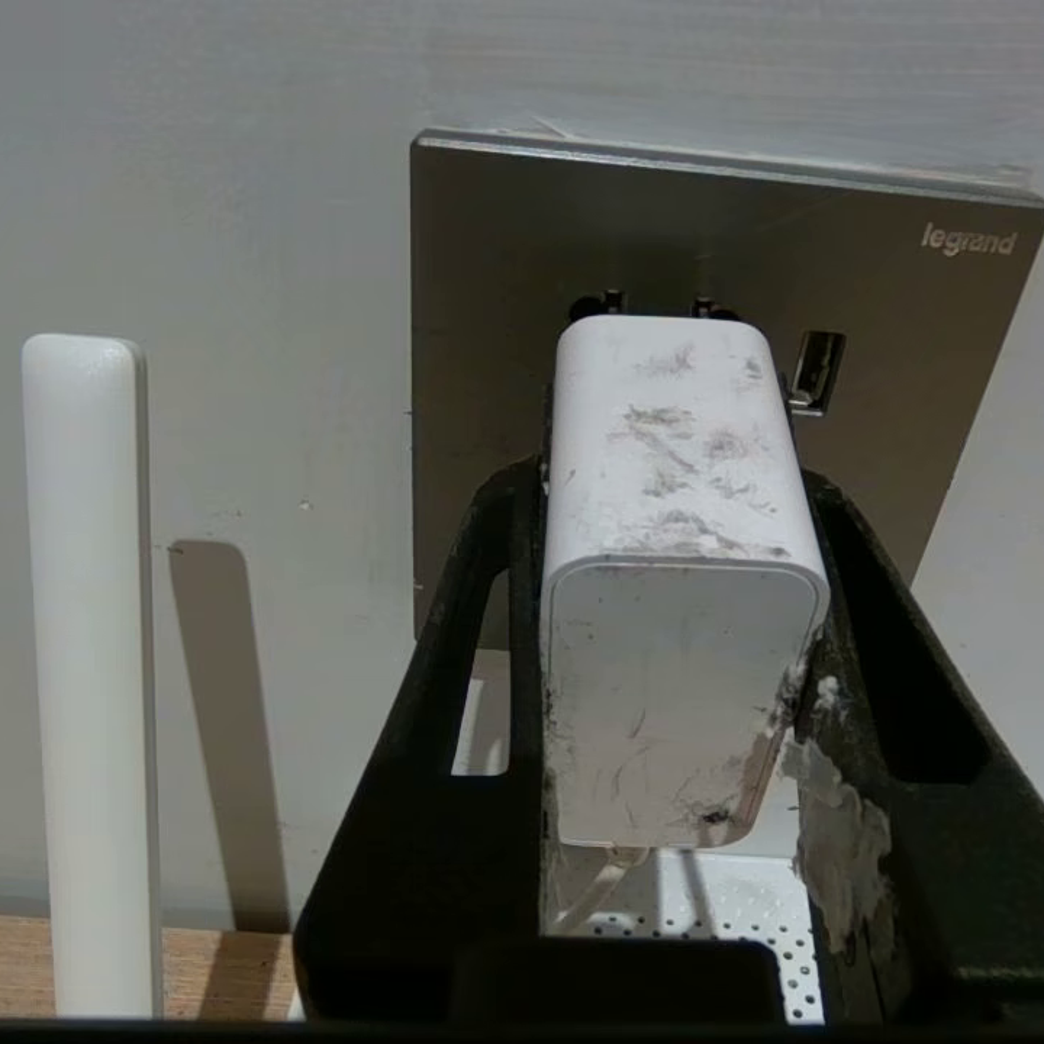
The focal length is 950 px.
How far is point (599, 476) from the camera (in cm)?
10.8
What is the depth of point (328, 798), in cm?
20.5
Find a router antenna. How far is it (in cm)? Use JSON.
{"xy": [81, 651], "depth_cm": 12.1}
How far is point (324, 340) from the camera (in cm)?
14.9
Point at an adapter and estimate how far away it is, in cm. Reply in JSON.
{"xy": [679, 582], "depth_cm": 10.2}
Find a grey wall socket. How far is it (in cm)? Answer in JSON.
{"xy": [908, 379], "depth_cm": 14.4}
